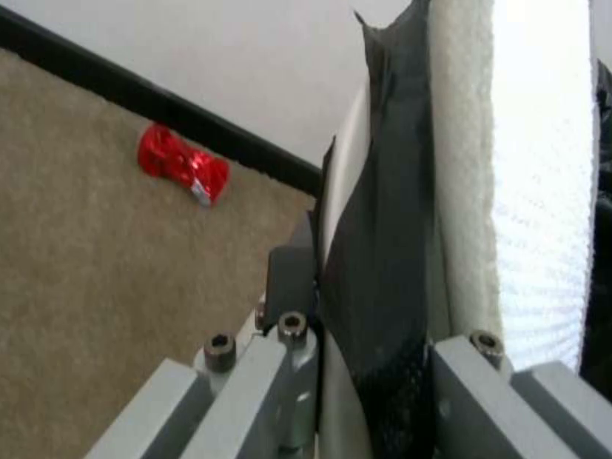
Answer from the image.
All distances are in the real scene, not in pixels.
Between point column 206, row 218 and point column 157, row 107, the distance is 150 mm.
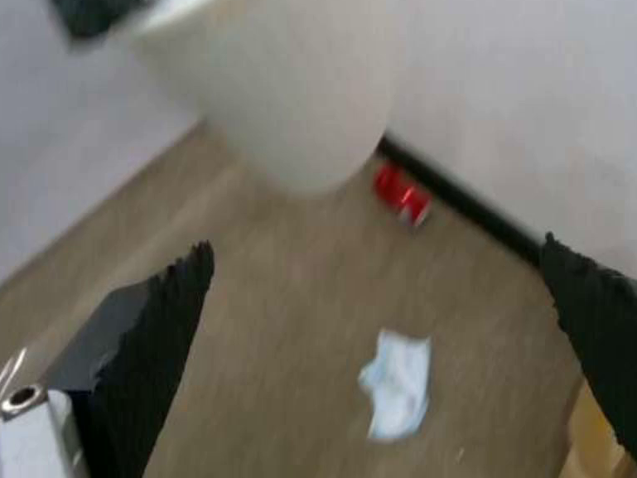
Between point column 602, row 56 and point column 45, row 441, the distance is 613 mm.
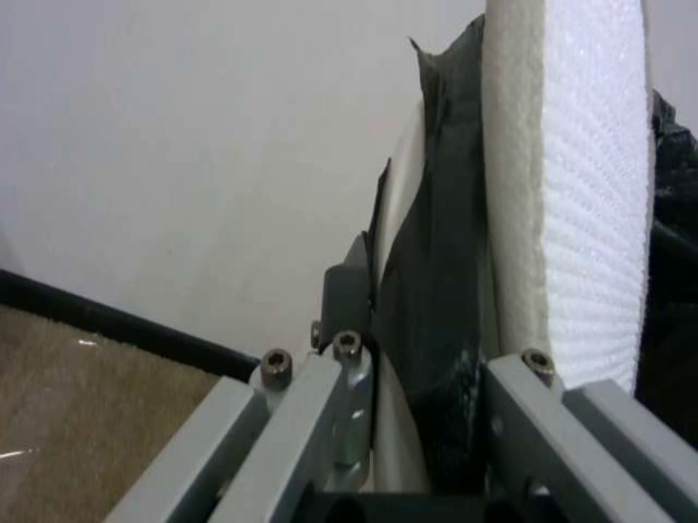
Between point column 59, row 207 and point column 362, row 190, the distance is 409 mm.
